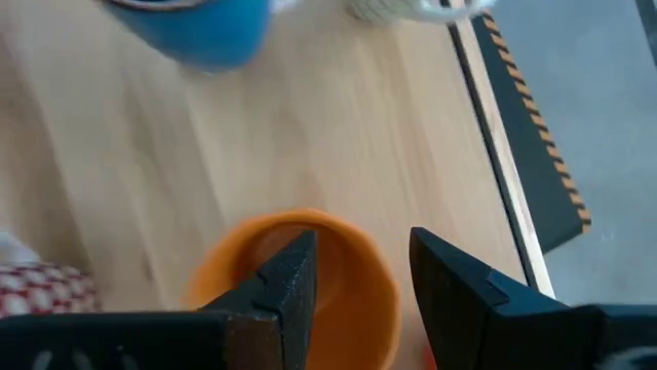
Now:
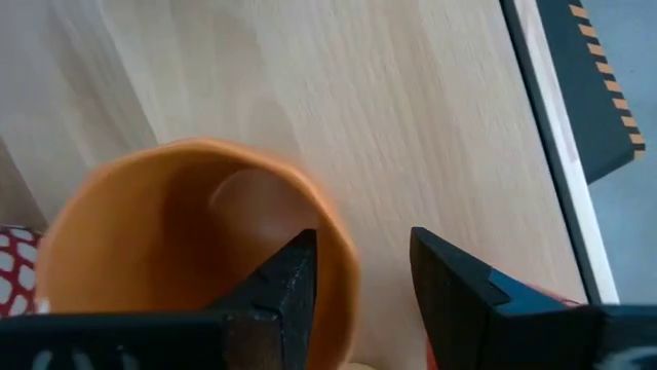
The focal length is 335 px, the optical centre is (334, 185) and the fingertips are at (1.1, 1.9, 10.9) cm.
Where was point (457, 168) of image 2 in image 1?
[445, 230]
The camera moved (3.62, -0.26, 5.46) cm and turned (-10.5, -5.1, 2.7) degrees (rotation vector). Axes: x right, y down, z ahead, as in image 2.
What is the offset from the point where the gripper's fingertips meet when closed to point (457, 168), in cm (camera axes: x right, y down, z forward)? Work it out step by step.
In image 1: (445, 230)
Lens distortion: small
Without the rotation = (445, 230) rotated by (10.5, 5.1, -2.7) degrees = (479, 163)
Shift in x = 479 - 457 = 22 px
Pixels from centre = 479 - 334 = 145 px
Depth = (focal length × move right - pixels from centre × move ahead) / shift = (335 × 3.62 - 145 × 5.46) / 22 = (1212.7 - 791.7) / 22 = 421 / 22 = 19.1 cm
Right of the camera = (x - centre x) × depth / focal length = (457 - 334) × 19.1 / 335 = 7.0 cm
Down from the camera = (y - centre y) × depth / focal length = (168 - 185) × 19.1 / 335 = -1.0 cm
Offset = (right, down, depth) - fingertips = (7.0, -1.0, 19.1) - (1.1, 1.9, 10.9) = (5.9, -2.9, 8.2) cm
Would the fingertips close on that exact spot? no
